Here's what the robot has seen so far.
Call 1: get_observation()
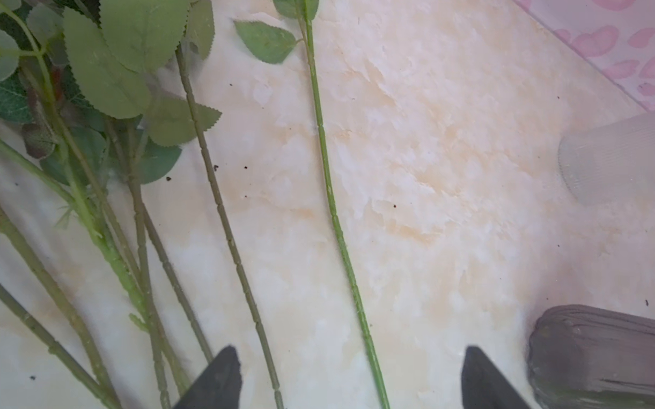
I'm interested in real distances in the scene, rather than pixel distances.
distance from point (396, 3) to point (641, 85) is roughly 500 millimetres
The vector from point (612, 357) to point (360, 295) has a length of 201 millimetres.
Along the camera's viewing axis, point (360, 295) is 281 millimetres out.
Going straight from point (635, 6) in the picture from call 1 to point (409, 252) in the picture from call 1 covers 481 millimetres.
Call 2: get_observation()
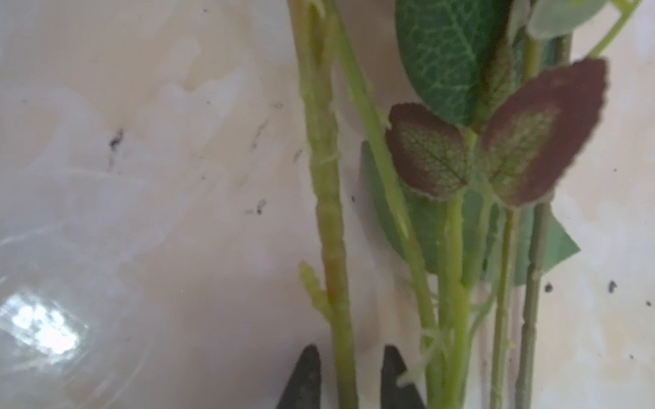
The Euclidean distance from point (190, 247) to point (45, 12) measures 58 millimetres.
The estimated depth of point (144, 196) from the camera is 88 millimetres.
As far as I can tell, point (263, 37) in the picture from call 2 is 90 millimetres from the camera.
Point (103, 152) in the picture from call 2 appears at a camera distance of 85 millimetres.
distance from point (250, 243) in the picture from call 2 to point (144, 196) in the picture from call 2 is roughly 27 millimetres
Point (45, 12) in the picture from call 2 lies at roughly 79 millimetres from the camera.
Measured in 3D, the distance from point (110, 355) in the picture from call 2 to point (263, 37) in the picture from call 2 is 80 millimetres.
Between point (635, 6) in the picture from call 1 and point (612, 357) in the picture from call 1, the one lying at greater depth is point (635, 6) in the picture from call 1.
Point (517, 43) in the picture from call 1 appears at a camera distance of 436 millimetres.
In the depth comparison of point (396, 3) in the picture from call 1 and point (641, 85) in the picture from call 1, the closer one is point (396, 3) in the picture from call 1.
